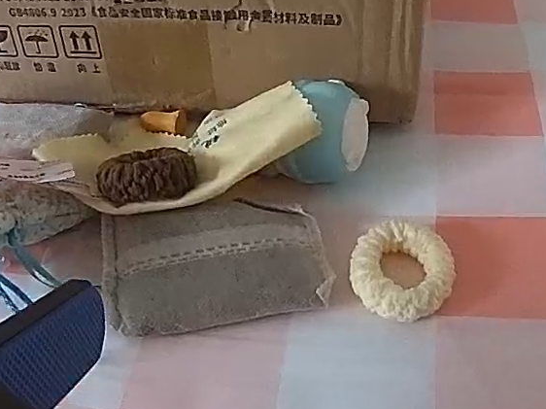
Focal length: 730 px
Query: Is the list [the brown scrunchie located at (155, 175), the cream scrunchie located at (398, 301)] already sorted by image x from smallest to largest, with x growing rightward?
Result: yes
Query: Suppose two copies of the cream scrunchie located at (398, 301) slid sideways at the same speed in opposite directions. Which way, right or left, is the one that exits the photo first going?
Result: right
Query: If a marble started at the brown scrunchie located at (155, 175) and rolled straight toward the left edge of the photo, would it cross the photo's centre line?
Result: no
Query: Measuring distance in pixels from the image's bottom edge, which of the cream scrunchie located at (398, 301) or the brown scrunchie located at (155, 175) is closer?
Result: the cream scrunchie
